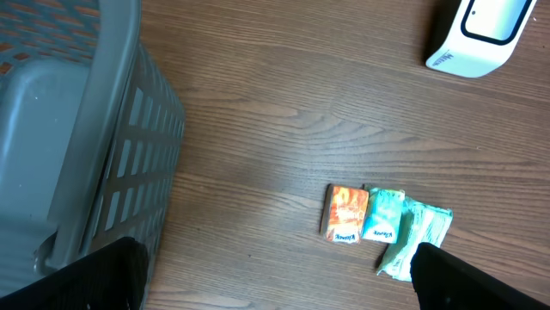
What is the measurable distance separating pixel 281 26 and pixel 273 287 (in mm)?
380

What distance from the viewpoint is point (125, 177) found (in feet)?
0.643

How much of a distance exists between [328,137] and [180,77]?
0.231m

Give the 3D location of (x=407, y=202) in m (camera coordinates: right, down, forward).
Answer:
(0.180, 0.064, 0.380)

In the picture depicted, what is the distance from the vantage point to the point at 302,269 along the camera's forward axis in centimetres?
40.3

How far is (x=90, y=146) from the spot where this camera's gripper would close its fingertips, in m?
0.087

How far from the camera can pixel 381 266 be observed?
39.7cm

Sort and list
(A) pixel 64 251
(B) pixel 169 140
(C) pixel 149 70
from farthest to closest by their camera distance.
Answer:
1. (B) pixel 169 140
2. (C) pixel 149 70
3. (A) pixel 64 251

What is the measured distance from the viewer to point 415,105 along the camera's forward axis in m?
0.415

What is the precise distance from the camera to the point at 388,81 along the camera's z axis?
1.360ft

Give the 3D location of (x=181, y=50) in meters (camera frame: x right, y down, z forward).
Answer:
(-0.137, -0.153, 0.403)

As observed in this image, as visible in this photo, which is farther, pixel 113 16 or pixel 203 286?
pixel 203 286

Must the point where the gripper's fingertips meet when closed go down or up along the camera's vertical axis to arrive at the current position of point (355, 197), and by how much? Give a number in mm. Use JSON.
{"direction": "down", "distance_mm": 23}

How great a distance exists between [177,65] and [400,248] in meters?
0.406

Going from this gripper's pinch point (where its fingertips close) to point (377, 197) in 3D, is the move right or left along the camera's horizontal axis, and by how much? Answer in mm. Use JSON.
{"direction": "right", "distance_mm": 139}

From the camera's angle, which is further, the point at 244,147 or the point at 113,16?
the point at 244,147

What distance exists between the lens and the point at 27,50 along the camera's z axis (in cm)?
32.7

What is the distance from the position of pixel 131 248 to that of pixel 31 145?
1.279ft

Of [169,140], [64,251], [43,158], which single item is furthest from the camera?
[43,158]

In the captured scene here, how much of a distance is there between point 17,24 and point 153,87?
0.188 meters

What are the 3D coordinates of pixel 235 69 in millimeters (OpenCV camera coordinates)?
(-59, -125, 405)

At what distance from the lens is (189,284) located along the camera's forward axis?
0.397 metres

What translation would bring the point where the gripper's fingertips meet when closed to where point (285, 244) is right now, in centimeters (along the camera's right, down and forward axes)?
(1.5, 9.4, 30.8)

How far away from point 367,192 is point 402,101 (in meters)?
0.150

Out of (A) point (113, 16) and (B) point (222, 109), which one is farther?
(B) point (222, 109)

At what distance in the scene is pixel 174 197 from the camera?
1.305 ft

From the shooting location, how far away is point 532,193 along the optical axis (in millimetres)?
420
